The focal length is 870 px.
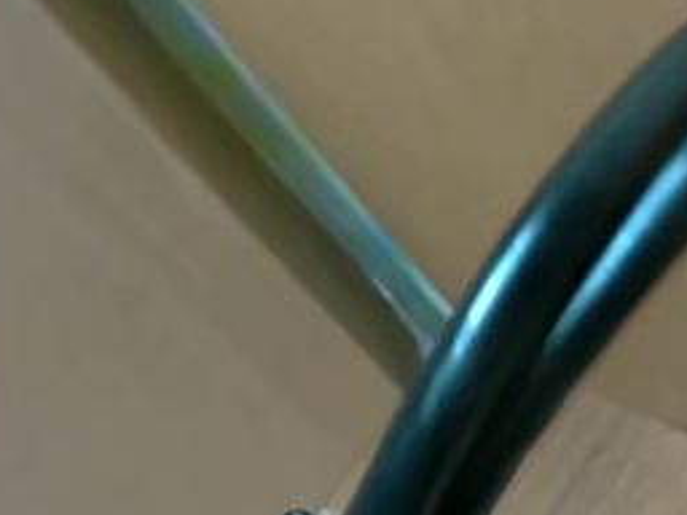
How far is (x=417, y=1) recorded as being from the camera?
342 millimetres

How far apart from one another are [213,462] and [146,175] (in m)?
0.20

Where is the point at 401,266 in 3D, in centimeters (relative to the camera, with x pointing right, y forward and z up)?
(4.4, 64.6, -0.7)

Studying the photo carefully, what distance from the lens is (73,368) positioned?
0.54 metres

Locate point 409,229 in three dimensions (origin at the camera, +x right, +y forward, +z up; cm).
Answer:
(4.5, 58.0, 1.9)

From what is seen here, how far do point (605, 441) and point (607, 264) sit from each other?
1.713ft

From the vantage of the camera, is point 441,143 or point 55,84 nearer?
point 441,143

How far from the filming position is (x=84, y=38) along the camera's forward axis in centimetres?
50.8

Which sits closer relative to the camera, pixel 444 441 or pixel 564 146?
pixel 444 441

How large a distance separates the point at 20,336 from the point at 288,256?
0.18 m

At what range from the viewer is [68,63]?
50.7 centimetres

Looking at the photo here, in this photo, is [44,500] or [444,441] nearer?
[444,441]

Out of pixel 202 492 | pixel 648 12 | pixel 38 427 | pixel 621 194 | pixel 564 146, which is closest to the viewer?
pixel 621 194

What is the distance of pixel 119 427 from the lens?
22.25 inches

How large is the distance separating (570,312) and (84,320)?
0.51 m

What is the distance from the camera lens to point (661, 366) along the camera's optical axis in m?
0.46

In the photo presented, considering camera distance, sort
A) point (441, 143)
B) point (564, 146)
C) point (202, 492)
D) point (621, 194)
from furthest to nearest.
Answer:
point (202, 492)
point (441, 143)
point (564, 146)
point (621, 194)

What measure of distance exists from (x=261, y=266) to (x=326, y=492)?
0.19 m

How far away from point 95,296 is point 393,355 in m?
0.23

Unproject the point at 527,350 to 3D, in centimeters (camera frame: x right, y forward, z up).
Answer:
(1.3, 6.1, -0.7)

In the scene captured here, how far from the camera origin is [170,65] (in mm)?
538

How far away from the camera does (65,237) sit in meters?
0.53

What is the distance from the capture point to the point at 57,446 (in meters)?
0.55
